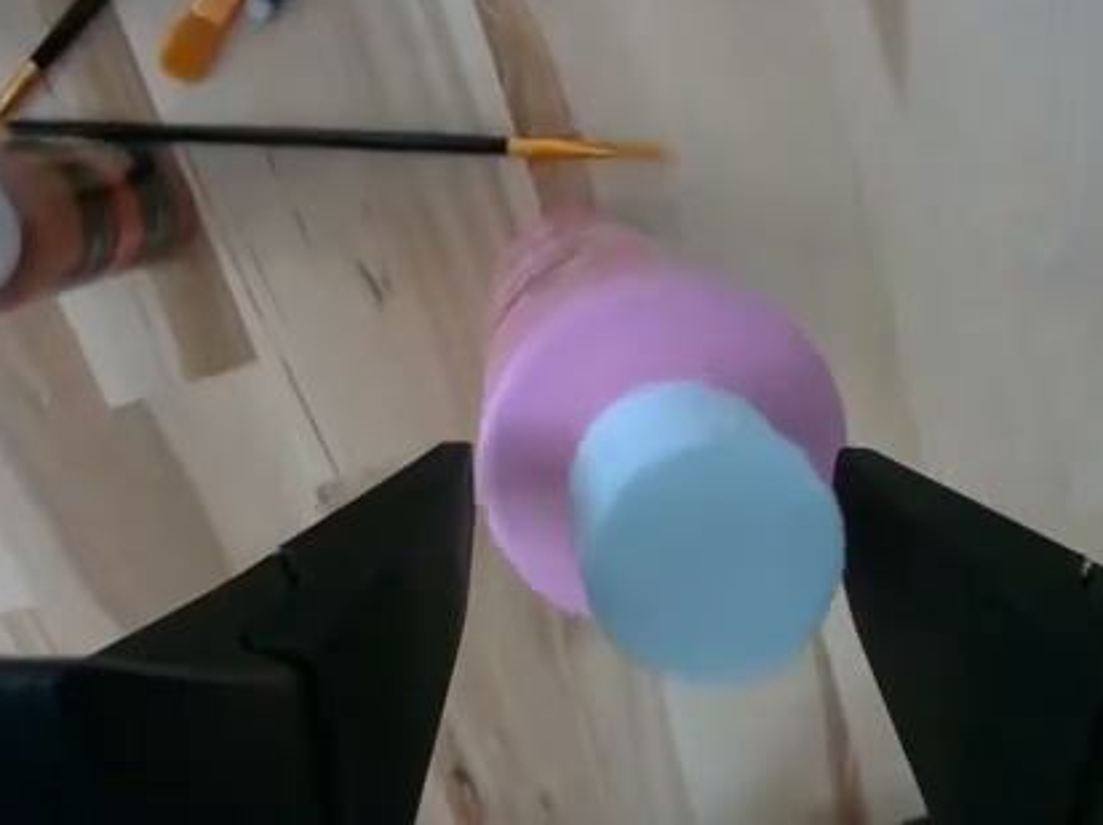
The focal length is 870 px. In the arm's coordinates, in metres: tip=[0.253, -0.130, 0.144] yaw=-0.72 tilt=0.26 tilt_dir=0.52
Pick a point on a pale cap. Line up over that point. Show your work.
Pale cap: at (642, 441)
Going straight down, the gripper lands at: (660, 501)
Offset right in the picture ≈ -0.006 m
Offset up in the picture ≈ 0.013 m
Picture right, in the arm's axes = (cos(yaw), sin(yaw)) = (cos(-0.72), sin(-0.72)) = (0.752, -0.659)
Picture up, in the arm's axes = (-sin(yaw), cos(yaw)) = (0.659, 0.752)
Move = offset right × picture right + offset up × picture up = -0.006 × (0.752, -0.659) + 0.013 × (0.659, 0.752) = (0.004, 0.014) m
Goal = tip + move = (0.253, -0.130) + (0.004, 0.014) = (0.257, -0.116) m
Length of the move = √(0.004² + 0.014²) = 0.015 m
Lined up to begin with (within 0.02 m)? 0.015 < 0.02, so yes
